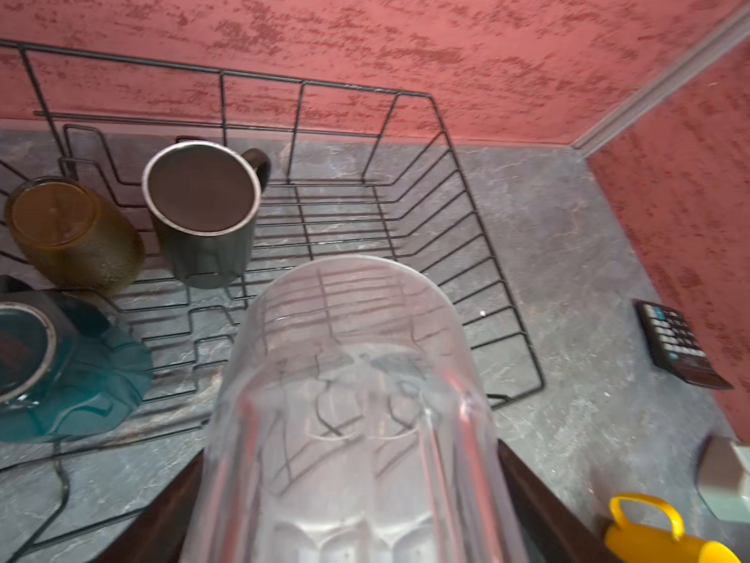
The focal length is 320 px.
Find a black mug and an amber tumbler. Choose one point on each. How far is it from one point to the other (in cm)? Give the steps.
Black mug: at (206, 229), depth ≈ 22.5 cm
Amber tumbler: at (76, 233), depth ≈ 21.3 cm
Gap in the image plane ≈ 8.3 cm
Depth gap = 22.5 − 21.3 = 1.2 cm
Straight-line distance = √(gap in the image plane² + depth gap²) = √(8.3² + 1.2²) = 8.4 cm
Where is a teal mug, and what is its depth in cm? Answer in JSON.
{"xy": [27, 371], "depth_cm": 15.3}
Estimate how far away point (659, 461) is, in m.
0.467
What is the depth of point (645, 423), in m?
0.485
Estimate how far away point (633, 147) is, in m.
0.677
